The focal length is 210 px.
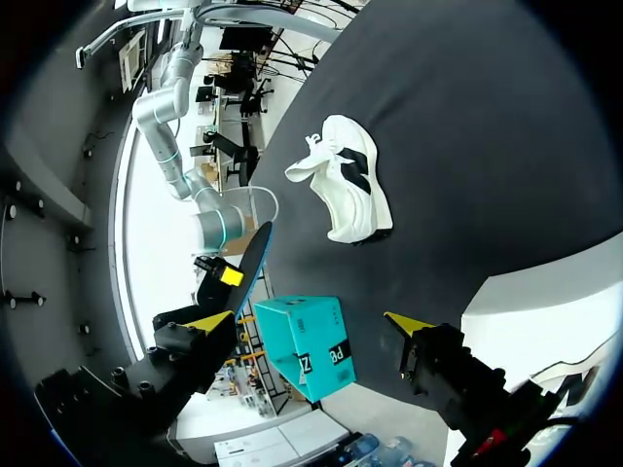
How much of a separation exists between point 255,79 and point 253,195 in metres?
3.666

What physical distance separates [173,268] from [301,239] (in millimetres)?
2916

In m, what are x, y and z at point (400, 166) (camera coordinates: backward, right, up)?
(-0.333, 0.166, 0.131)

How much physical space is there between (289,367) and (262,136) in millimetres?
3356

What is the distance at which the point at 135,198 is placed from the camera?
2.544 m

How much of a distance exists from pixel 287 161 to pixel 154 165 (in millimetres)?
3572

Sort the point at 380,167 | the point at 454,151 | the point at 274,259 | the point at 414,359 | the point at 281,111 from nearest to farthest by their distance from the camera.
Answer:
1. the point at 414,359
2. the point at 454,151
3. the point at 380,167
4. the point at 274,259
5. the point at 281,111

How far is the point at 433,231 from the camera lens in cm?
29.6

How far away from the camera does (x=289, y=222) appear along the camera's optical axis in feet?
2.516

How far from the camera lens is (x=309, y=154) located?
0.587 meters

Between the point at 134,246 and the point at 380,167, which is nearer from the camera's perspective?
the point at 380,167

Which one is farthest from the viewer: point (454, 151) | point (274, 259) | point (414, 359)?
point (274, 259)

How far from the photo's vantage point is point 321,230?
586 millimetres

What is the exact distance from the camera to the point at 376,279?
0.425 metres

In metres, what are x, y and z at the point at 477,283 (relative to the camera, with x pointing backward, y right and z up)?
(-0.230, 0.256, -0.068)

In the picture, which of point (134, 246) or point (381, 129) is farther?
point (134, 246)

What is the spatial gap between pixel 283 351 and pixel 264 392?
2.556m

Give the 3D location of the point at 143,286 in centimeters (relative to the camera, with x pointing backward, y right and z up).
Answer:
(-239.2, -260.6, -75.3)

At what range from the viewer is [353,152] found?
0.364m

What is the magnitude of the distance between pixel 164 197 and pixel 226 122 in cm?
207.6

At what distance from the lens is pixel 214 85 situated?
2173 millimetres

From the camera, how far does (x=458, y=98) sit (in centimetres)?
20.0

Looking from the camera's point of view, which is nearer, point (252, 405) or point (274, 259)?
point (274, 259)
